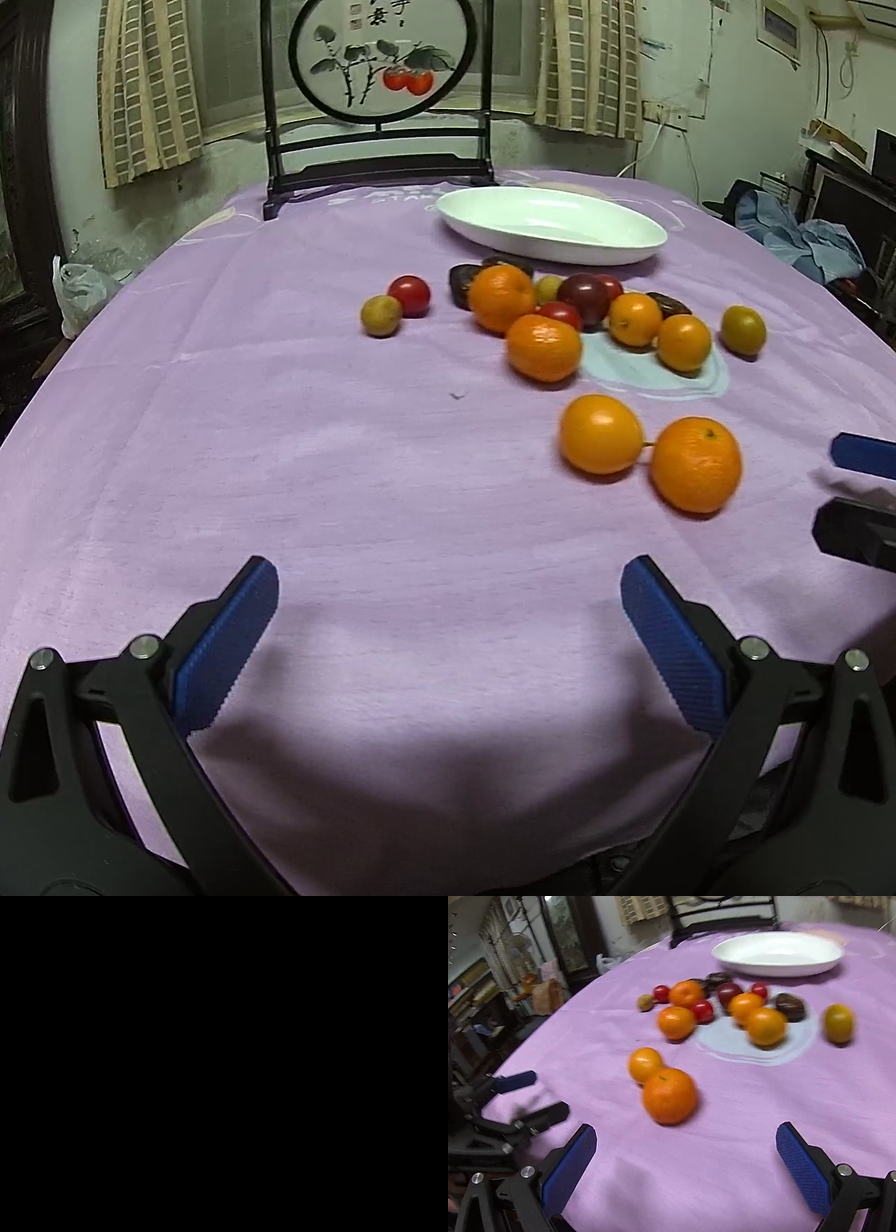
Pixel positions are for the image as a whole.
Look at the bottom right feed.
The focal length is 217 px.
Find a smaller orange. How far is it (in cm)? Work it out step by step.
Location: (645, 1064)
Edge pixels: (630, 1074), (658, 1052)
Apparent size = sqrt((658 - 630)**2 + (1074 - 1052)**2) = 36 px
Physical size ~ 3.4 cm
Distance from the camera = focal length * physical size / apparent size = 217 * 3.4 / 36 = 20.5 cm
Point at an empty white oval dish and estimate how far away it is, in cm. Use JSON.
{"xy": [778, 954], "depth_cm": 37.7}
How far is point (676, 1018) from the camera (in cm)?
23.0
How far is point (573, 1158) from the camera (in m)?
0.08
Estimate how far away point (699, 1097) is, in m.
0.18
